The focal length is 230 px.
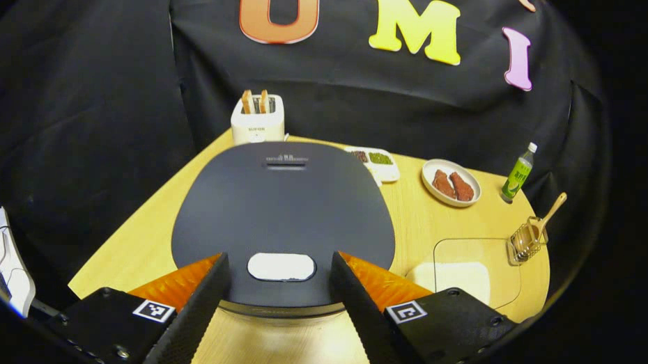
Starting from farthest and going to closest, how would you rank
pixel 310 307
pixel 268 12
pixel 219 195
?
pixel 268 12, pixel 219 195, pixel 310 307

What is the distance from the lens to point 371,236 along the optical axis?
0.184 meters

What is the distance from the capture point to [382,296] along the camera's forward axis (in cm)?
9.8

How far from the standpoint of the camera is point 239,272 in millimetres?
145

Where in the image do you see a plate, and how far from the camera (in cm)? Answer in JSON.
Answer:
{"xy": [451, 182], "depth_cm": 55.9}

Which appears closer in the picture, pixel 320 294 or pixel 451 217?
pixel 320 294

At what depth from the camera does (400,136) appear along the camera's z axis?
751mm

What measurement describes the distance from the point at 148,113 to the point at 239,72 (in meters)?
0.372

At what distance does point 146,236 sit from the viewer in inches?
12.67

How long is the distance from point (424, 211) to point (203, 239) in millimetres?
449

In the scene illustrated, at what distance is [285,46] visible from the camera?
58.6cm

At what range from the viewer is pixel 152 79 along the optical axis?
516 mm

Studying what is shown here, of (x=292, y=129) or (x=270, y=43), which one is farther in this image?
(x=292, y=129)

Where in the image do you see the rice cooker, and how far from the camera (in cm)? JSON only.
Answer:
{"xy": [284, 210], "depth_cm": 19.6}

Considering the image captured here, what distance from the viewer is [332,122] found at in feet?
2.412

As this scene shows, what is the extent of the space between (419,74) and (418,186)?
1.386ft

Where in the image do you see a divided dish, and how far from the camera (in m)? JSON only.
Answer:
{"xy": [379, 160], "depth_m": 0.604}

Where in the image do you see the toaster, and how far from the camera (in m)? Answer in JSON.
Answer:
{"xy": [258, 117], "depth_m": 0.430}

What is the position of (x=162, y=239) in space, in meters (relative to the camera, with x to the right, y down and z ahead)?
(-0.299, 0.134, 0.330)

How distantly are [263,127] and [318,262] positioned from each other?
13.88 inches

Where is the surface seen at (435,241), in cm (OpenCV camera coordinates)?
(22.7, 13.7, 39.3)
